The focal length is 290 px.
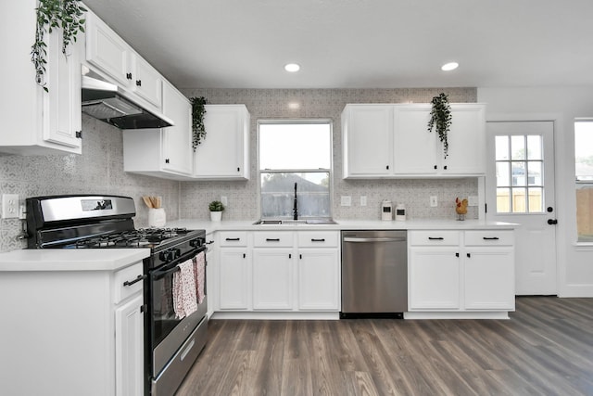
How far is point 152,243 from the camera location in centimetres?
163

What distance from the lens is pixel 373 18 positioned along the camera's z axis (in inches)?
83.6

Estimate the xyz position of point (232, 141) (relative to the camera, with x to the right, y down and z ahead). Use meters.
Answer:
(-0.69, -0.60, 3.12)

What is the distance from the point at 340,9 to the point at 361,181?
188 cm

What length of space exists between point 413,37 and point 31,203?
284cm

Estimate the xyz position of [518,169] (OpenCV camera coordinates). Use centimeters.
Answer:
(267, -34, 350)

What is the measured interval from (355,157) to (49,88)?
251 cm

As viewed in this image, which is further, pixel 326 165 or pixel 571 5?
pixel 326 165

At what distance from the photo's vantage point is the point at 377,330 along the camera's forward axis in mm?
2596

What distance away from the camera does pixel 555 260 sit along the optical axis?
346 centimetres

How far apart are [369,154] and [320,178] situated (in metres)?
0.69

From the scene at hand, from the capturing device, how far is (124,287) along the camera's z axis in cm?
131

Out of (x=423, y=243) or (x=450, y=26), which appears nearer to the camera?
(x=450, y=26)

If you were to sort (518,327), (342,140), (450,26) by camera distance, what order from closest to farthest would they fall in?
1. (450,26)
2. (518,327)
3. (342,140)

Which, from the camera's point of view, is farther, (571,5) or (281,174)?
(281,174)

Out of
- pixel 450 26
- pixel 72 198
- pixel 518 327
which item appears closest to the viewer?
pixel 72 198

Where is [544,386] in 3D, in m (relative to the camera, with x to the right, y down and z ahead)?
(1.55, 1.18, 1.82)

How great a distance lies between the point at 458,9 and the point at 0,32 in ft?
8.59

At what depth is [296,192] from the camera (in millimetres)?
3539

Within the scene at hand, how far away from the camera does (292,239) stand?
280 cm

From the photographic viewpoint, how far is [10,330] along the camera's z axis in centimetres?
122

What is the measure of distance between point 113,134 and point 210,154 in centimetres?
94

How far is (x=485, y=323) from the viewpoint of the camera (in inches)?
108
